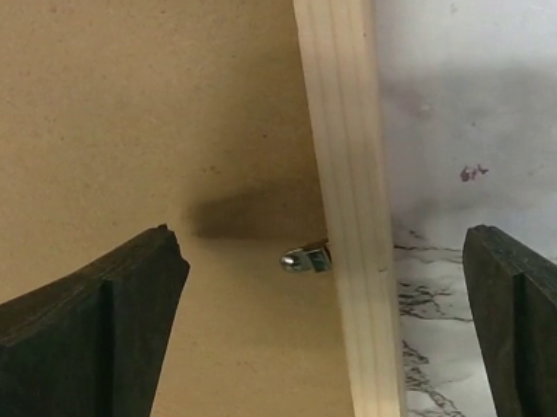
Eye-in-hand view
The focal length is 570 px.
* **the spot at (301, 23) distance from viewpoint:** 124 mm
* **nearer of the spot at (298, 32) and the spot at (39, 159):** the spot at (298, 32)
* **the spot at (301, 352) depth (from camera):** 180 mm
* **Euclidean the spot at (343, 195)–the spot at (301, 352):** 62 mm
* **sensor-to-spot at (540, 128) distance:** 138 mm
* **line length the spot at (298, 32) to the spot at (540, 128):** 66 mm
